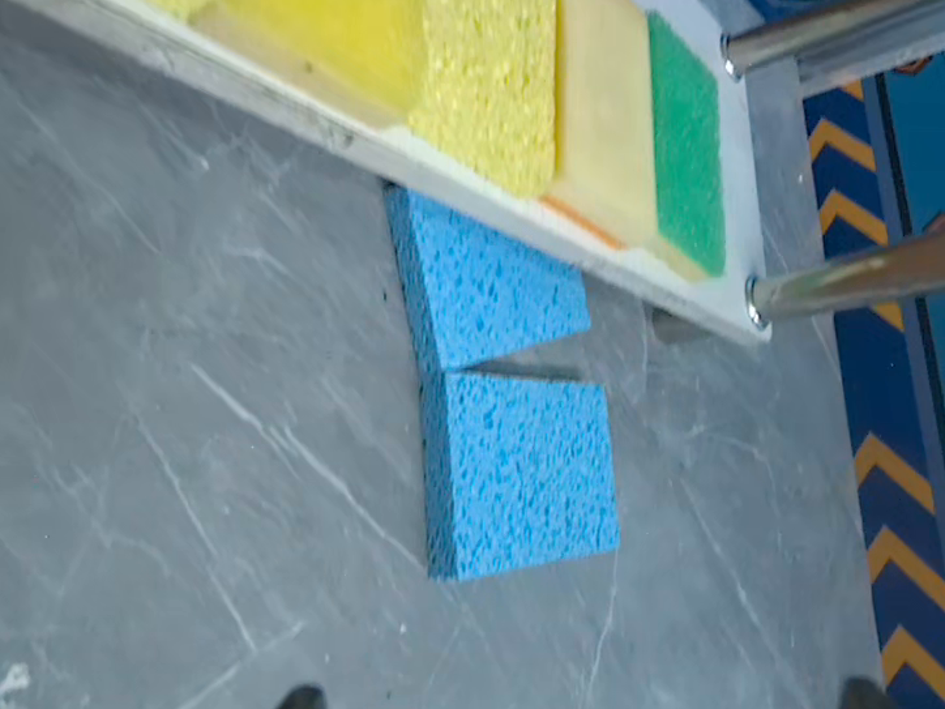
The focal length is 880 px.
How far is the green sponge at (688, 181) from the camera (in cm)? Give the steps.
Real size ≈ 11.8 cm
Opposite edges: (683, 41), (693, 277)
Size in pixels = sqrt((693 - 683)^2 + (277 - 41)^2) = 236 px
Distance = focal length * real size / size in pixels = 880 * 11.8 / 236 = 44.0 cm
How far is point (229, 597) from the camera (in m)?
0.28
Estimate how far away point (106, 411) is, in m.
0.26
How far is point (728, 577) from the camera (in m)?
0.56
